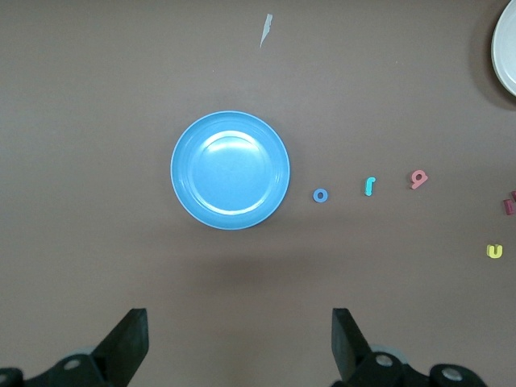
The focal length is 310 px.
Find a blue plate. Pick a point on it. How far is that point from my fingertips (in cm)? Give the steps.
Where the fingertips would meet: at (240, 315), depth ~ 16.4 cm
Blue plate: at (230, 169), depth ~ 53.7 cm
Ahead = object depth - fingertip depth = 53.7 - 16.4 = 37.3 cm
Right of the fingertips ~ -4.2 cm
Down from the fingertips ~ -10.9 cm
Distance = sqrt(ahead**2 + right**2 + down**2) = sqrt(37.3**2 + (-4.2)**2 + (-10.9)**2) = 39.1 cm
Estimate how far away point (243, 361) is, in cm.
58.7
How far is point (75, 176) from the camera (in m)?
0.539
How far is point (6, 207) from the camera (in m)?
0.544
